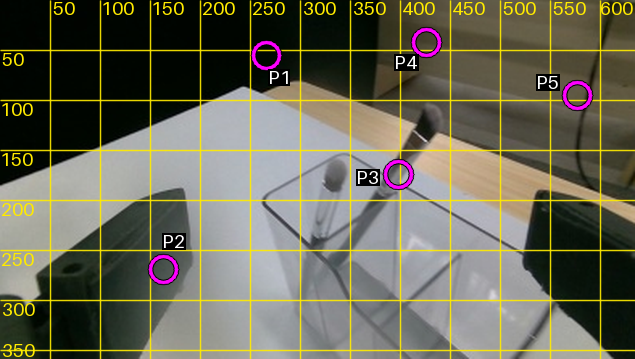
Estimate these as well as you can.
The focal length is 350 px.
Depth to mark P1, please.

0.955 metres

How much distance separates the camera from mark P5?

1.144 metres

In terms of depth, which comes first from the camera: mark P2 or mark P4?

mark P2

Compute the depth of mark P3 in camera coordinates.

0.173 metres

